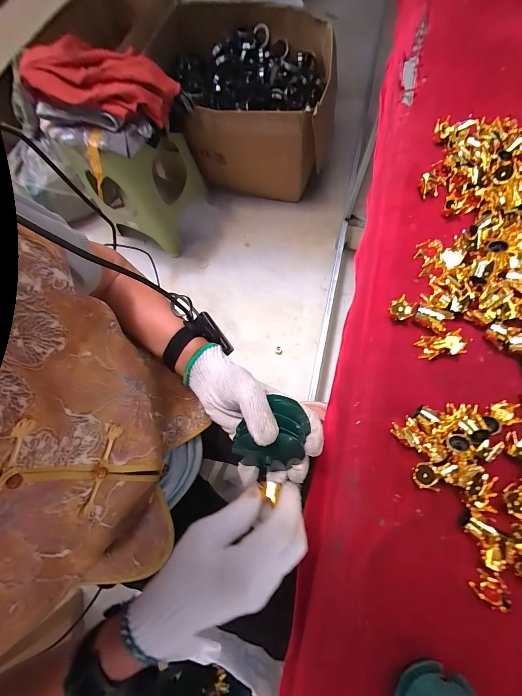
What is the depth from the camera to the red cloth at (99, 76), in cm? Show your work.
Edge pixels: (21, 57), (177, 96)
True size parallel to the image plane ~ 42.1 cm
Apparent size = sqrt((177 - 21)**2 + (96 - 57)**2) = 161 px
Focal length ~ 290 px
Distance from the camera = focal length * true size / apparent size = 290 * 42.1 / 161 = 75.8 cm
